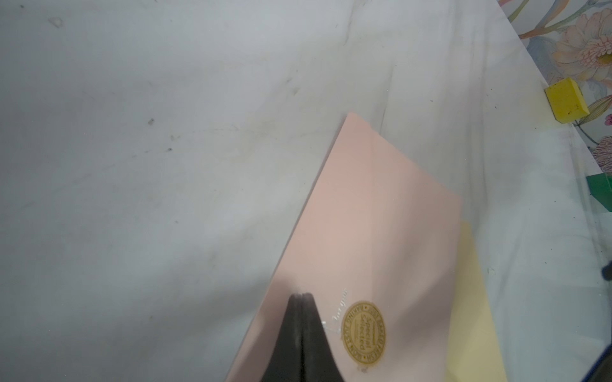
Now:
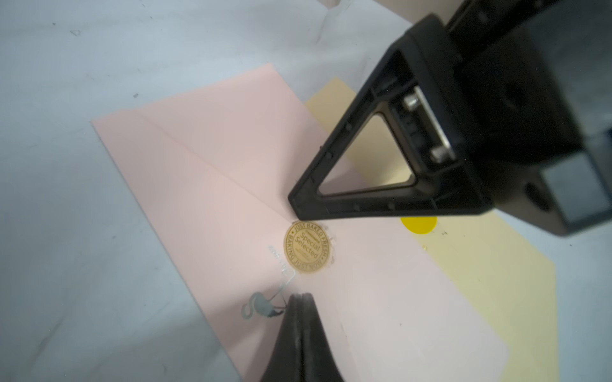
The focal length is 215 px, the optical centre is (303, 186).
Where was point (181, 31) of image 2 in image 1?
[199, 26]
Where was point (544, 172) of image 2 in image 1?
out of view
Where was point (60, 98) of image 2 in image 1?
[59, 131]
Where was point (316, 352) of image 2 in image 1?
on the gripper
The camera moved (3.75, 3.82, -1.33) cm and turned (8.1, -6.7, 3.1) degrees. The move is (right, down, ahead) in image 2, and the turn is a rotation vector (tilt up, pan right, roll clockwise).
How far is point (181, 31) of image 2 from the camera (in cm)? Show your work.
Match in image 1: (199, 26)
Lens distortion: small, but non-square pixels can throw off triangulation
Depth ≈ 14.6 cm
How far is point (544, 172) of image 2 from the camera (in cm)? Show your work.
Match in image 1: out of view, so can't triangulate
Depth ≈ 4.8 cm
